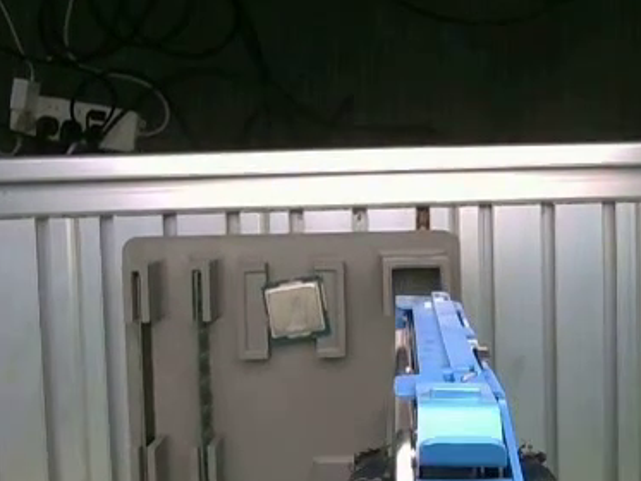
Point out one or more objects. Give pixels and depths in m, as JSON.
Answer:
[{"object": "grey holder", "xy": [186, 373], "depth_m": 0.434}, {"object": "small chip", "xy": [296, 308], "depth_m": 0.415}, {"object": "disk", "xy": [452, 373], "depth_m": 0.161}]

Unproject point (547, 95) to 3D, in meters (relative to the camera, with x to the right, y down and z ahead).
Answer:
(0.422, -0.271, 1.220)

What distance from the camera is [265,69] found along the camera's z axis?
1262 millimetres

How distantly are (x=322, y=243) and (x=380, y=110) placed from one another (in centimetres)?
86.6

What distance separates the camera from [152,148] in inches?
50.91

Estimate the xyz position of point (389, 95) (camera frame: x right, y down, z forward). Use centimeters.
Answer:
(12.8, -26.8, 124.4)

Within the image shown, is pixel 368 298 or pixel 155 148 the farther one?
pixel 155 148

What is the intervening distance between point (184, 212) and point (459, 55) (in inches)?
36.16

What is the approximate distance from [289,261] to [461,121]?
0.892 metres

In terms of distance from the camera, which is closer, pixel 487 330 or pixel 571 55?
pixel 487 330

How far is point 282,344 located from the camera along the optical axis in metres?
0.427

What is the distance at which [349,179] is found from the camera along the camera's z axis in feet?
1.403

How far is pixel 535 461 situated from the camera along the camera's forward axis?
13.9cm

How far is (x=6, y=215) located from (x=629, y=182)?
39.3 centimetres

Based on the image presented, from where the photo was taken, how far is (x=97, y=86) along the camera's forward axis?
1296 mm

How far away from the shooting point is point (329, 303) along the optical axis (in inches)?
16.35

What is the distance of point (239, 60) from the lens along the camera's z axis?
4.153 ft

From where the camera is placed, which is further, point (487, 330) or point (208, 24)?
point (208, 24)
